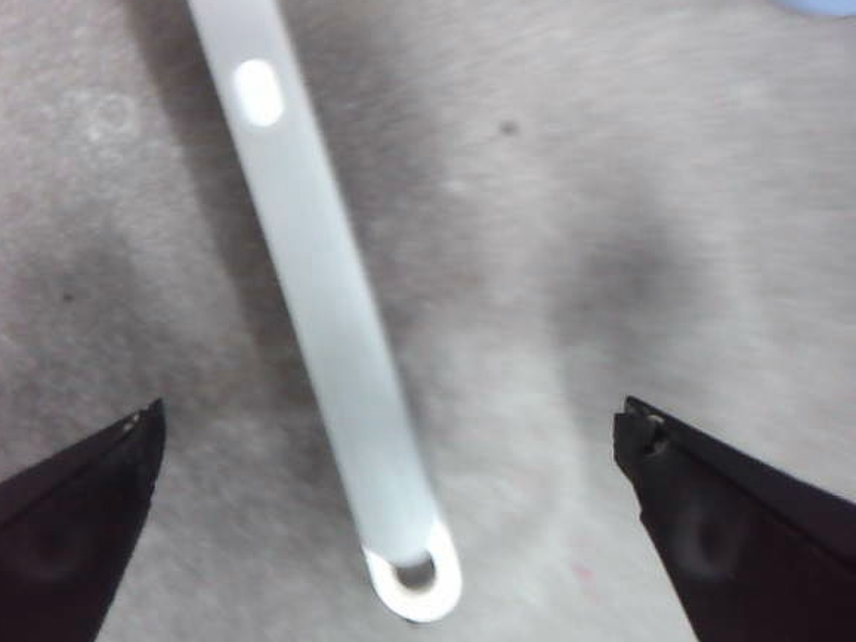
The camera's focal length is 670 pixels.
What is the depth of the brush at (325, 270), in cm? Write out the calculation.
Real span ≈ 2.0 cm
Endpoints: (280, 285), (361, 259)
Span in pixels = √((361 − 280)² + (285 − 259)²) = 85 px
Depth = focal length × real span ÷ span in pixels = 670 × 2.0 ÷ 85 = 15.8 cm
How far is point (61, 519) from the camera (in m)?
0.096
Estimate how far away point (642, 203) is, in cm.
17.5
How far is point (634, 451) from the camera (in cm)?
12.7
